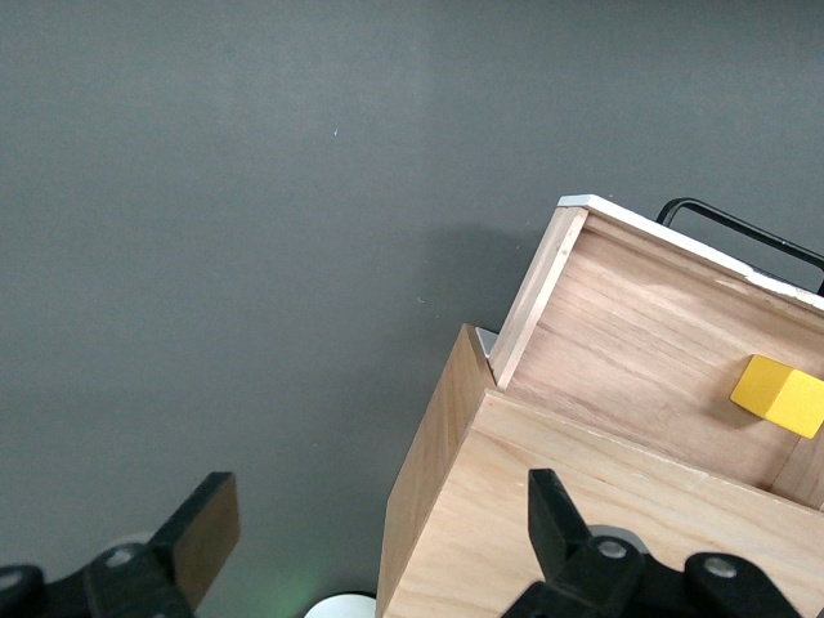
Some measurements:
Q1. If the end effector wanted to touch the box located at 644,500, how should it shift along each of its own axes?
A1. 0.190 meters right, 0.103 meters down, 0.218 meters forward

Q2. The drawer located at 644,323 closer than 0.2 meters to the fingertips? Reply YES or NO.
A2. NO

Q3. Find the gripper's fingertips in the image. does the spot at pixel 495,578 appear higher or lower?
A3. lower

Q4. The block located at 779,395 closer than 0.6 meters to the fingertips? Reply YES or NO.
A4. YES

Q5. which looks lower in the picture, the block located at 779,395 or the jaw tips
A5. the jaw tips

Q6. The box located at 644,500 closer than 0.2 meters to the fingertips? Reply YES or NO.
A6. NO

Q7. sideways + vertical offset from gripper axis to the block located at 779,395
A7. 0.304 meters right, 0.024 meters down

